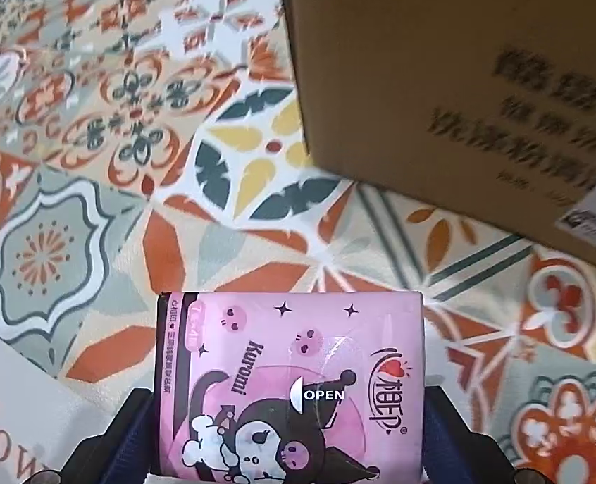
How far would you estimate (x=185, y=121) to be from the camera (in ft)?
0.762

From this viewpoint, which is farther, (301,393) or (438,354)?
(438,354)

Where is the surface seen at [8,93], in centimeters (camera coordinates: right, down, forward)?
(-22.5, -12.3, 27.3)

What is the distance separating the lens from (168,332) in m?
0.109

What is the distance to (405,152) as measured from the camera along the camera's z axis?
168 millimetres

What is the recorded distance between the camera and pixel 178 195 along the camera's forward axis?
20.9 centimetres

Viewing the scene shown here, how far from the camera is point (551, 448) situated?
0.467 ft

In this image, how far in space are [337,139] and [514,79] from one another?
0.271 feet

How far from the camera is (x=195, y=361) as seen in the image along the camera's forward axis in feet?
0.343

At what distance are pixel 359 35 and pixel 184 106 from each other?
142mm

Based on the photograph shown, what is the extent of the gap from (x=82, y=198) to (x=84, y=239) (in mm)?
28

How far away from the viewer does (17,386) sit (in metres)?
0.172

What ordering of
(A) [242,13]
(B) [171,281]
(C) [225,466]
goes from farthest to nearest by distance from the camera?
(A) [242,13]
(B) [171,281]
(C) [225,466]

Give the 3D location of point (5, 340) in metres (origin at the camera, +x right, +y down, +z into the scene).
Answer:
(-0.150, 0.048, 0.183)

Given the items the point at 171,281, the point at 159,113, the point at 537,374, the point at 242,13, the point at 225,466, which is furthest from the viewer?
the point at 242,13

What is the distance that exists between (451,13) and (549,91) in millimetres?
38

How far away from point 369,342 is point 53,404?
0.153m

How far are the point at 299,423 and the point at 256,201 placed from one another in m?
0.126

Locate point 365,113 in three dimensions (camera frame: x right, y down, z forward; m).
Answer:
(0.025, -0.049, 0.157)

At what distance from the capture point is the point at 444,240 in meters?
0.187

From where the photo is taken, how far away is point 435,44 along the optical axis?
116 mm

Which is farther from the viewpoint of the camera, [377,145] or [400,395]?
[377,145]

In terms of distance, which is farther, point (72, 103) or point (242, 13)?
point (242, 13)
